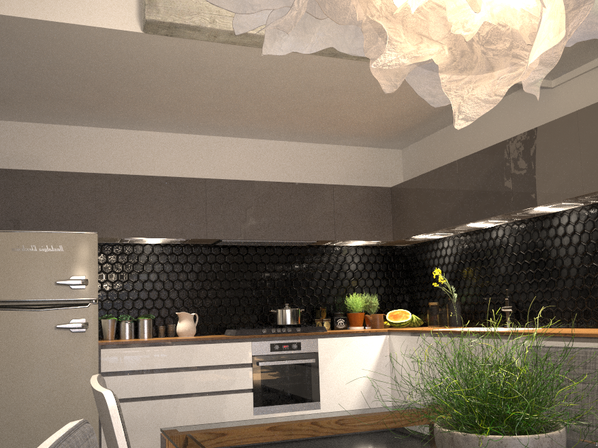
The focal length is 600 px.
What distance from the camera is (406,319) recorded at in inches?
221

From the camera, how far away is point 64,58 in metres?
3.89

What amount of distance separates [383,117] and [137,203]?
7.31ft

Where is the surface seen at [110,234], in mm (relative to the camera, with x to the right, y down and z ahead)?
(-1517, 85, 4821)

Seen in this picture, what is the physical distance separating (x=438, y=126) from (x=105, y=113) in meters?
2.94

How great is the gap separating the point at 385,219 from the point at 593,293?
7.02 feet

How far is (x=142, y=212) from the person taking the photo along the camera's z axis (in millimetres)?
4944

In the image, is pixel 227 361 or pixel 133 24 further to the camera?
pixel 227 361

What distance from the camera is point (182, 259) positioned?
5.35 m

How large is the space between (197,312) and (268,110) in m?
1.87

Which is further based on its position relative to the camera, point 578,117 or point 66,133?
point 66,133

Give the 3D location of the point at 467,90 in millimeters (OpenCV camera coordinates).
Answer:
(388, -307, 1424)

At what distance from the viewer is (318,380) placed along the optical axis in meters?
5.02

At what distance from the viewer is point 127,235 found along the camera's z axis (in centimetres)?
487

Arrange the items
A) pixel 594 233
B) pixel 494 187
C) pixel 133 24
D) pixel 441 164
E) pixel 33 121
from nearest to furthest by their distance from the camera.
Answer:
pixel 133 24, pixel 594 233, pixel 494 187, pixel 33 121, pixel 441 164

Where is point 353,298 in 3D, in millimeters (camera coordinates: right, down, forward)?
(532, 734, 5911)

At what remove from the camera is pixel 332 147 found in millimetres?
6092

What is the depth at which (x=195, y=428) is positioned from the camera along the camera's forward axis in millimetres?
1762

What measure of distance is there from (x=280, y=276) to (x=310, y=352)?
0.91 m

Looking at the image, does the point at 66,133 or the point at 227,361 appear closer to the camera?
the point at 227,361

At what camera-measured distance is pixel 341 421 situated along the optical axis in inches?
71.5

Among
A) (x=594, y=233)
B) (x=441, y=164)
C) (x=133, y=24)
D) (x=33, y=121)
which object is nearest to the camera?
(x=133, y=24)

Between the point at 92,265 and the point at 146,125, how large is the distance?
1.46 metres
